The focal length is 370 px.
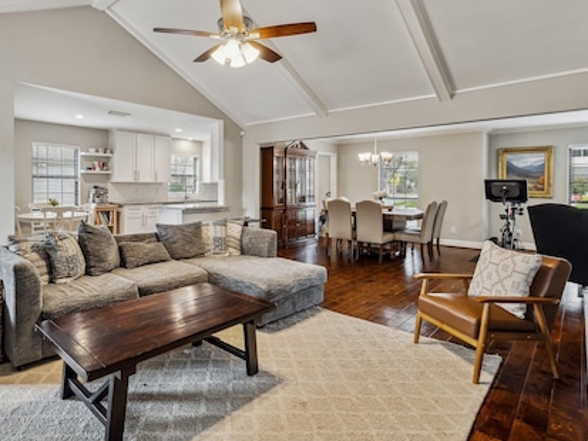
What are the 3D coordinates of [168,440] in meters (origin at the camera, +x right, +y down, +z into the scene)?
(-0.63, 1.07, 1.78)

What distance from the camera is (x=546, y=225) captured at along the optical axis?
436cm

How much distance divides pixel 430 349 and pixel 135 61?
4688 millimetres

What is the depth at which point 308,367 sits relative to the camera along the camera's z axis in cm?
260

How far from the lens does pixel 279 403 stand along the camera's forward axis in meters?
2.17

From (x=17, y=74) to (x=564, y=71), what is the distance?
219 inches

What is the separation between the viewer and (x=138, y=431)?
5.94ft

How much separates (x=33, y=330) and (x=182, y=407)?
116 cm

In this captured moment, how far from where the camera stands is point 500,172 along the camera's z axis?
799 cm

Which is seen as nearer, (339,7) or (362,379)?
(362,379)

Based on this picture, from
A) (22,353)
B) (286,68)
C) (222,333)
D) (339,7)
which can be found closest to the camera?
(22,353)

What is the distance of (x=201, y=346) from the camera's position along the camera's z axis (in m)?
2.79

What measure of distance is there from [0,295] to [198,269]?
159 centimetres

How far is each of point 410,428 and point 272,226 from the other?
506 centimetres

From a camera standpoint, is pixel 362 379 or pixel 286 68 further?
pixel 286 68

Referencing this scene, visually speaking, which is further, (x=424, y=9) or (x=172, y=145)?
(x=172, y=145)

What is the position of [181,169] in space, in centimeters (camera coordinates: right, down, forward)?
(-269, -120, 822)

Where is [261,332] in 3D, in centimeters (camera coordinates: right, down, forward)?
(-31, 92, 312)

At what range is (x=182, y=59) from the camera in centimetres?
482

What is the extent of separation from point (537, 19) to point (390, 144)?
17.1ft

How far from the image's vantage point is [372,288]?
15.4 feet

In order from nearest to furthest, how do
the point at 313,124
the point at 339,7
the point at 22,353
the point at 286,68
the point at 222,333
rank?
the point at 22,353
the point at 222,333
the point at 339,7
the point at 286,68
the point at 313,124

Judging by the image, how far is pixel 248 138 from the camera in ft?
20.9
